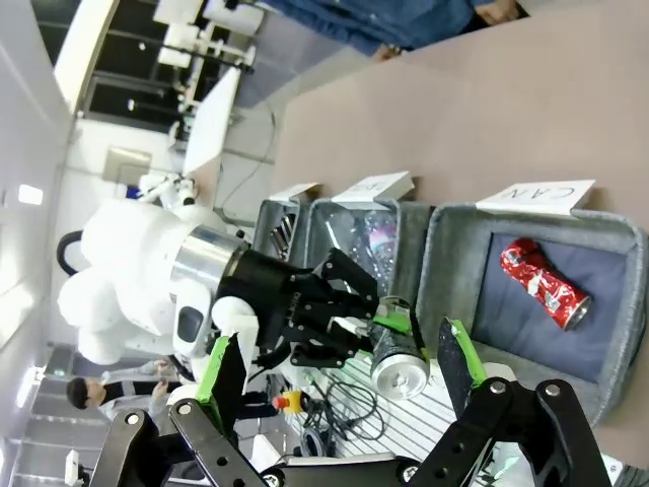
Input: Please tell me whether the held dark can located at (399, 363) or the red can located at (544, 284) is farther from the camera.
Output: the red can
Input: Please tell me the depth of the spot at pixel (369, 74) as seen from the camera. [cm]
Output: 81.6 centimeters
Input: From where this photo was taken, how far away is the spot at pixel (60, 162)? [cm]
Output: 448.9 centimeters
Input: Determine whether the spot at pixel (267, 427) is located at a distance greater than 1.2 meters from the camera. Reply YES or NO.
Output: YES
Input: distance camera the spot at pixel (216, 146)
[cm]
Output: 201.7 centimeters
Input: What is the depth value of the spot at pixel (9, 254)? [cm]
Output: 281.6 centimeters
